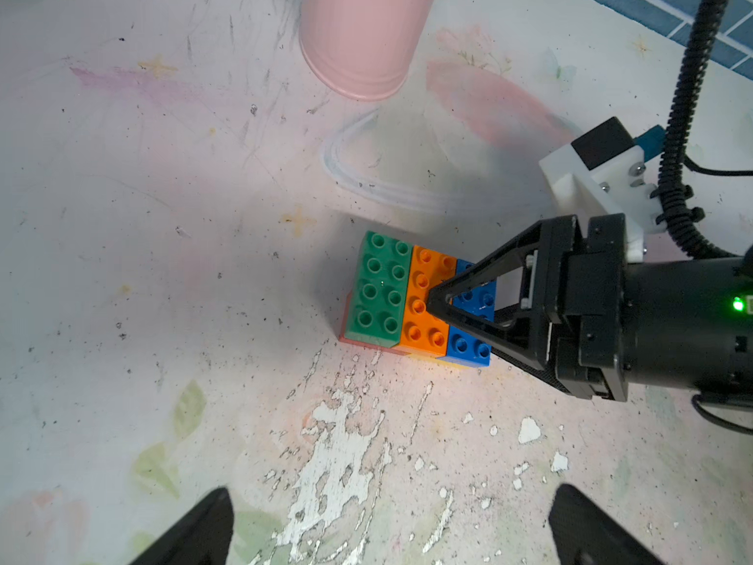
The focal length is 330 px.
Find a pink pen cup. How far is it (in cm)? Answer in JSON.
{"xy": [359, 28], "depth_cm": 22.0}
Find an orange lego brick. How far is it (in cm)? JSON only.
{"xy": [424, 337], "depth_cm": 18.9}
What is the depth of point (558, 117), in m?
0.337
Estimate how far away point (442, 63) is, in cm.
30.6
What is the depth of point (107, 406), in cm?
18.8
